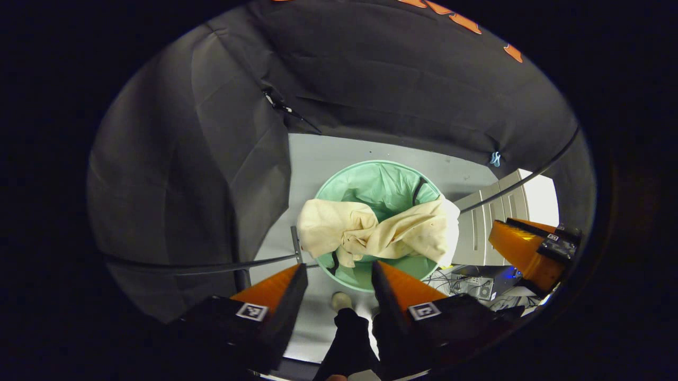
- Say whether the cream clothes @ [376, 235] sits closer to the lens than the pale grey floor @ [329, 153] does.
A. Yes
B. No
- A. Yes
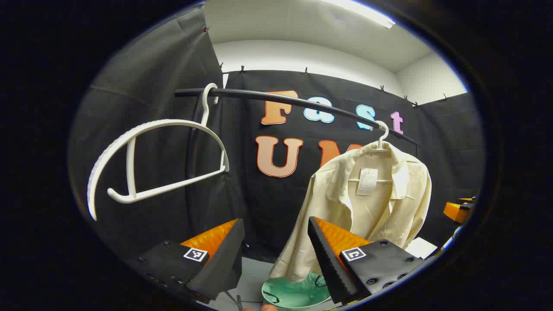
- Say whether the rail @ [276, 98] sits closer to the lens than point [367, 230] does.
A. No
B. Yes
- B. Yes
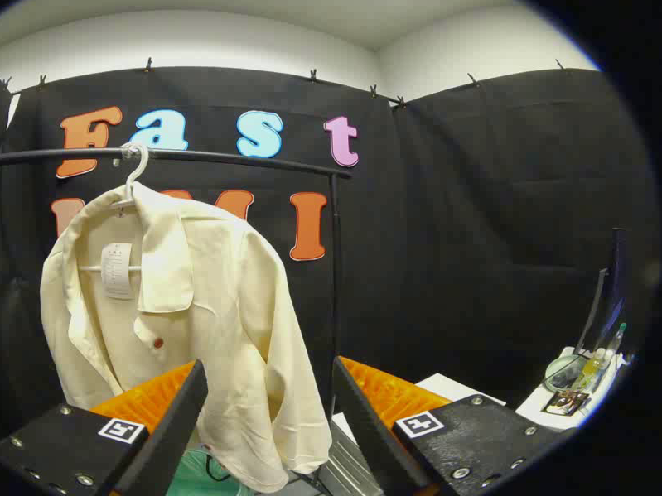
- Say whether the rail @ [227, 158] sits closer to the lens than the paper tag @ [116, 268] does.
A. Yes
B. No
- B. No
